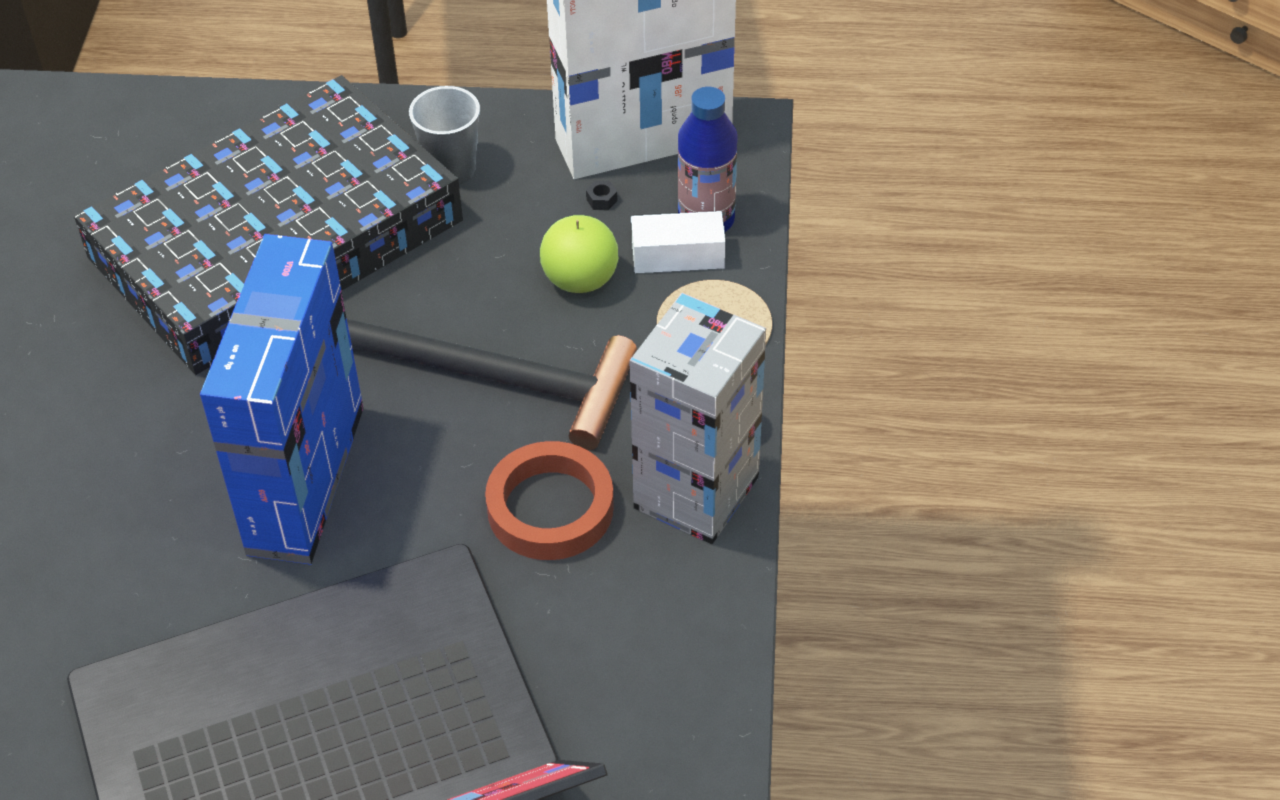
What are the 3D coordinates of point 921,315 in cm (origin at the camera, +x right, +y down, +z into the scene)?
(40.8, -12.2, 290.2)

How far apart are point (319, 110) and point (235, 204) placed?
14.1 cm

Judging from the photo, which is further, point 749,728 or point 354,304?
point 354,304

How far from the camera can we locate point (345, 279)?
5.993ft

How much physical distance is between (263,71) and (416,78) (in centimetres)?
25.2

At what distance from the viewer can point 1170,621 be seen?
8.404 feet

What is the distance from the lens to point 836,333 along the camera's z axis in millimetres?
2882

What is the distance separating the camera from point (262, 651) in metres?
1.573

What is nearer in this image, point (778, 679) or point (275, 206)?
point (275, 206)

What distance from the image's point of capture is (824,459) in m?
2.737

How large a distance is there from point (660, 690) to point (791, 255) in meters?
1.504

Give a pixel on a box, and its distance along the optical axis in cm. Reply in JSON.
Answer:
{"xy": [284, 398], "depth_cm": 150.9}

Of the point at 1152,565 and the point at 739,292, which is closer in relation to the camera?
the point at 739,292

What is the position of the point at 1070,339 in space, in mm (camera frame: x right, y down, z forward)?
(616, -87, 2869)

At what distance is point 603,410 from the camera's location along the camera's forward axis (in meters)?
1.710

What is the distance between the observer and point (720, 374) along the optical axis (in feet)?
4.967

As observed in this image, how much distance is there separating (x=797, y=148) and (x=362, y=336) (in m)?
1.486

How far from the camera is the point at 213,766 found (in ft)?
4.948
